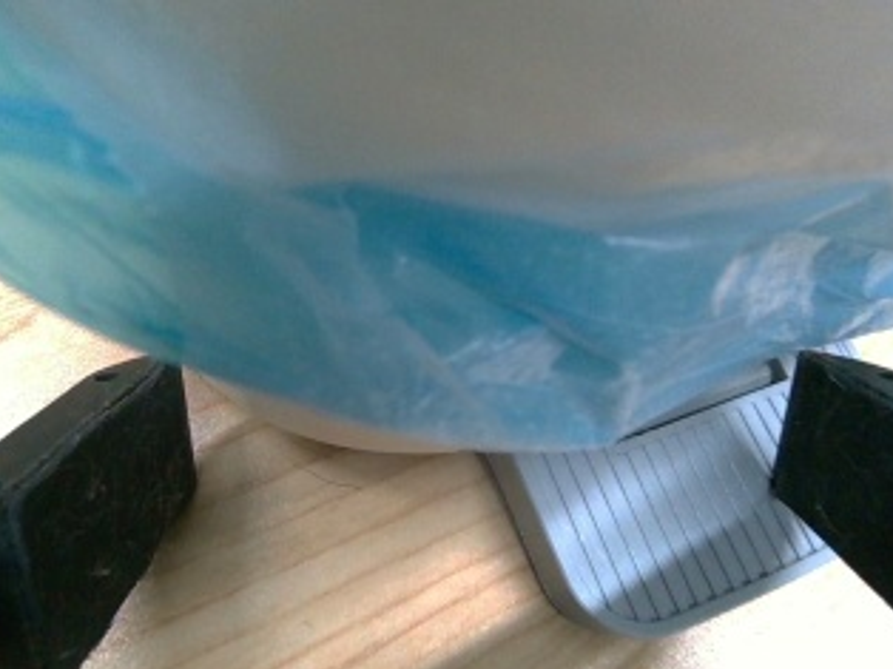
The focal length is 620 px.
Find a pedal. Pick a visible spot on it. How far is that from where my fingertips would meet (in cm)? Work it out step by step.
Where the fingertips would meet: pixel (470, 383), depth ≈ 11.4 cm
Pedal: pixel (666, 519), depth ≈ 9.3 cm
Forward = object depth - fingertip depth = 9.3 - 11.4 = -2.1 cm
Right of the fingertips ≈ 2.8 cm
Down from the fingertips ≈ 1.9 cm
Total distance = sqrt(forward^2 + right^2 + down^2) = sqrt((-2.1)^2 + 2.8^2 + 1.9^2) = 4.0 cm
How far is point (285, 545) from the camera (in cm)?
9.6
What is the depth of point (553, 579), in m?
0.095
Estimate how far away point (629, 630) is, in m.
0.091
